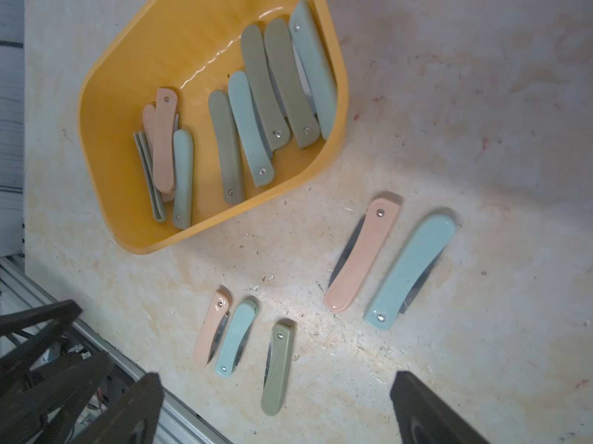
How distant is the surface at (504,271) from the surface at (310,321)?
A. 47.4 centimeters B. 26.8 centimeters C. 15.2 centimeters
C
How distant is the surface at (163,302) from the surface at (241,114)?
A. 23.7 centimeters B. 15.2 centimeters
A
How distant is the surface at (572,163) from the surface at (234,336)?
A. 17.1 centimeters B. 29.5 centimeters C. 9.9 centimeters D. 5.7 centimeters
B
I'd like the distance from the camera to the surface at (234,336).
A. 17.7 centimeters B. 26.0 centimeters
B
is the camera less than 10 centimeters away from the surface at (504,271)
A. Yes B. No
B
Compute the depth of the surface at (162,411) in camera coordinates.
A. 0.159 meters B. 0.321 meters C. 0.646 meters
B
